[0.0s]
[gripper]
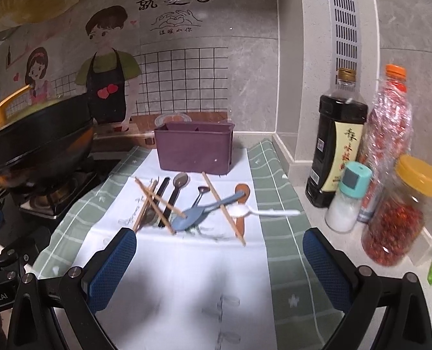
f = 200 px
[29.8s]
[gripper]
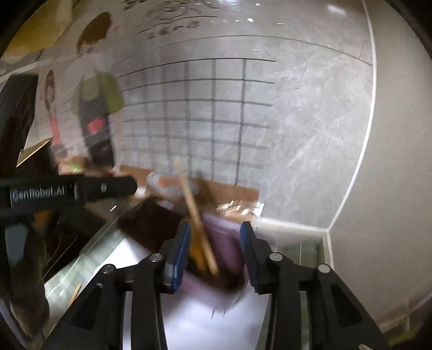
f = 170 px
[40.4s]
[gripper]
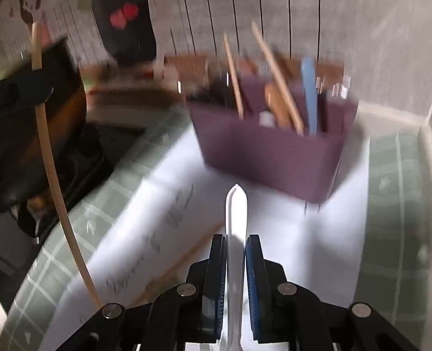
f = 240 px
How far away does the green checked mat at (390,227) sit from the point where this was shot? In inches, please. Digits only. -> 8.9
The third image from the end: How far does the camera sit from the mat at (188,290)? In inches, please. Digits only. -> 8.7
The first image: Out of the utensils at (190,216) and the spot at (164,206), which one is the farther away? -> spot at (164,206)
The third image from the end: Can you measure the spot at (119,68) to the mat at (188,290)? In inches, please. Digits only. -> 24.4
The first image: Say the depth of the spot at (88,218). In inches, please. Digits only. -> 12.7
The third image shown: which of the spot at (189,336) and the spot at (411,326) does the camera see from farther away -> spot at (411,326)
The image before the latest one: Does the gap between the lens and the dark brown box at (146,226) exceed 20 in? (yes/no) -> No
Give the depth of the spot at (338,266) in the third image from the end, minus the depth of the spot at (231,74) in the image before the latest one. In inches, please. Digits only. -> -4.6
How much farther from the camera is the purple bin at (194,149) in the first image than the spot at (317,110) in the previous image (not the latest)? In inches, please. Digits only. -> 11.4
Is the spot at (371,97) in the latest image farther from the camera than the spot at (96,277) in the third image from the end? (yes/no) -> Yes
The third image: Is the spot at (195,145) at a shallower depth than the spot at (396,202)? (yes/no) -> No
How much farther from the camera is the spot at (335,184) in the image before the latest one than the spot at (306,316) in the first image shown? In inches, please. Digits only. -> 1.5
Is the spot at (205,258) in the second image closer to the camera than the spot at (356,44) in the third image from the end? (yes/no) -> Yes
